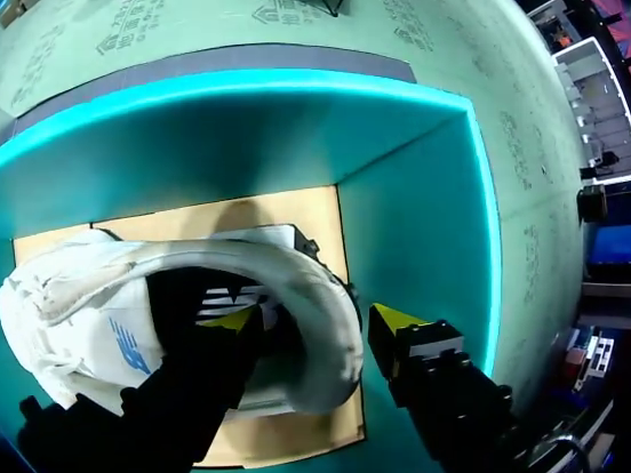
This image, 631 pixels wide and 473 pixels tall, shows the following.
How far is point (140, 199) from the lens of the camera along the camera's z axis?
109 millimetres

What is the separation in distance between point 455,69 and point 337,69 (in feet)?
3.79

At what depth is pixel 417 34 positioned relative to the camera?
49.46 inches

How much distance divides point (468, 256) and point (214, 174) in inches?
4.39

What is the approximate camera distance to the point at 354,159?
120 mm

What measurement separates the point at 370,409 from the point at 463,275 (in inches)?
7.25

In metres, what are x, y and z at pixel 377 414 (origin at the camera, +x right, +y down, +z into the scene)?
(0.057, 0.166, 0.174)

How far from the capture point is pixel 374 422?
0.598ft

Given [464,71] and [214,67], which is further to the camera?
[464,71]

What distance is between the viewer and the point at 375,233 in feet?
0.47

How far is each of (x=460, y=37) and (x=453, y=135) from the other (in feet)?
8.92

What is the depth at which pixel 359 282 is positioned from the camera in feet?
0.57

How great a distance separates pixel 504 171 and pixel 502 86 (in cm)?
112.1

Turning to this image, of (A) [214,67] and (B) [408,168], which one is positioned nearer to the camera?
(B) [408,168]

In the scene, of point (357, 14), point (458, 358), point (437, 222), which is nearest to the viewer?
point (458, 358)

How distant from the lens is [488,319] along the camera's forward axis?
0.228ft

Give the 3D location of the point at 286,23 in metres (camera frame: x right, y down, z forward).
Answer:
(-0.167, -1.190, 0.964)

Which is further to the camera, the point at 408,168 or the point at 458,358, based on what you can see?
the point at 408,168

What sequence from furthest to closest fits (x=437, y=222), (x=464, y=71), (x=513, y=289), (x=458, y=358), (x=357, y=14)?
(x=513, y=289) > (x=464, y=71) > (x=357, y=14) > (x=437, y=222) > (x=458, y=358)

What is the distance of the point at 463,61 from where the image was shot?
140.5 centimetres

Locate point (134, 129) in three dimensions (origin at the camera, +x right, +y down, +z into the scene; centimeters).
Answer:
(-4.8, -2.7, 4.6)

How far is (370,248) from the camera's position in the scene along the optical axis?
0.15 metres
